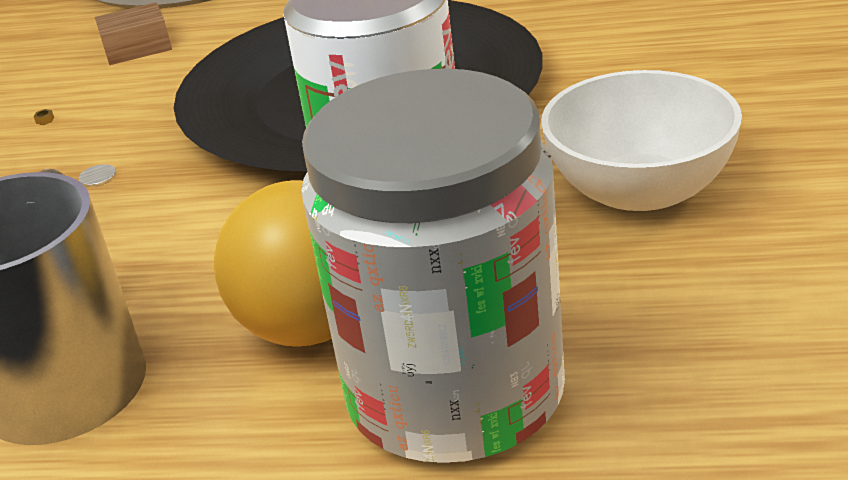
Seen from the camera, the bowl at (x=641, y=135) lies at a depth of 0.55 m.
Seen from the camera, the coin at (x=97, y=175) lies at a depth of 0.59 m.
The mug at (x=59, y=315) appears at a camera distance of 0.41 m.
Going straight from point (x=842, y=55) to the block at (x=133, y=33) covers 0.42 m.
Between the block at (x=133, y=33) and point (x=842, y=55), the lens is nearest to point (x=842, y=55).
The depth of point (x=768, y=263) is 0.47 m.
